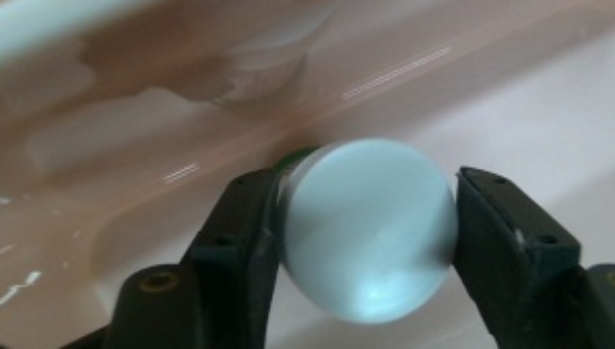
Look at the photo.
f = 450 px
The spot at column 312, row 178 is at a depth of 8.8 centimetres.
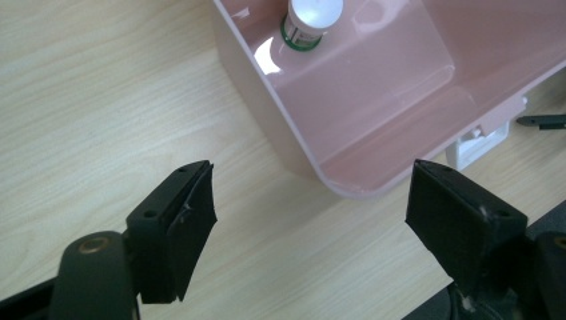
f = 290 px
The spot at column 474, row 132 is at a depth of 15.9 centimetres.
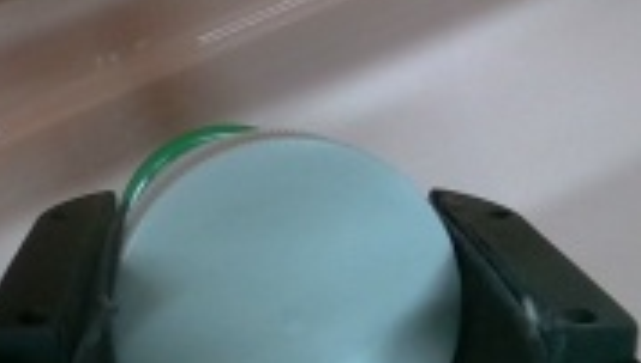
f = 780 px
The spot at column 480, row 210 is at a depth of 10.2 centimetres.
